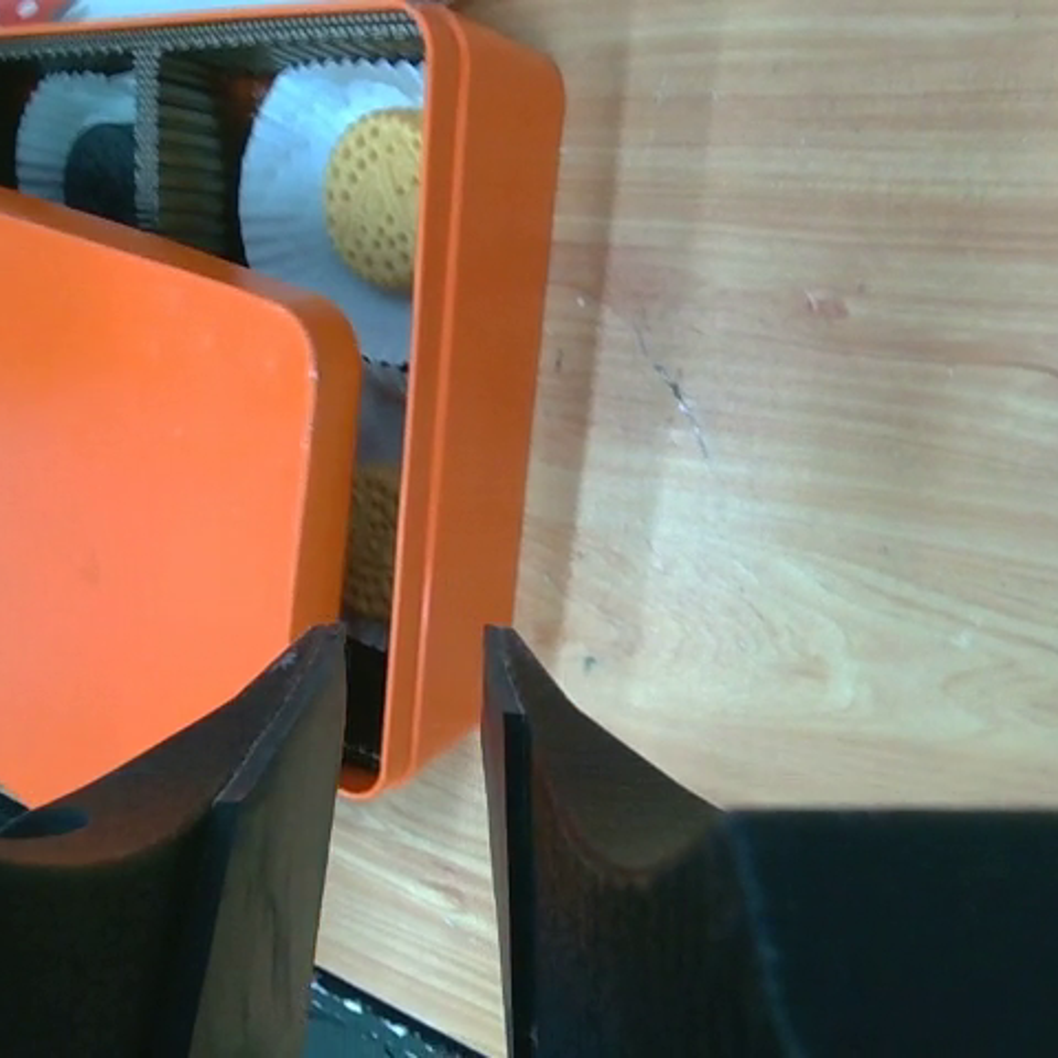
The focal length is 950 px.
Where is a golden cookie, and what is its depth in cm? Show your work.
Position in the image: (371, 192)
Endpoints: (369, 281), (377, 112)
Apparent span = √((377 - 369)² + (281 - 112)²) = 169 px
True span ≈ 4.6 cm
Depth = focal length × true span / apparent span = 950 × 4.6 / 169 = 25.9 cm
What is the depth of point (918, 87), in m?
0.206
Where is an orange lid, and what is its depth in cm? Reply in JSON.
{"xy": [47, 402], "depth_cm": 26.3}
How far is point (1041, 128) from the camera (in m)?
0.196
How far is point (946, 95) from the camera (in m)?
0.204
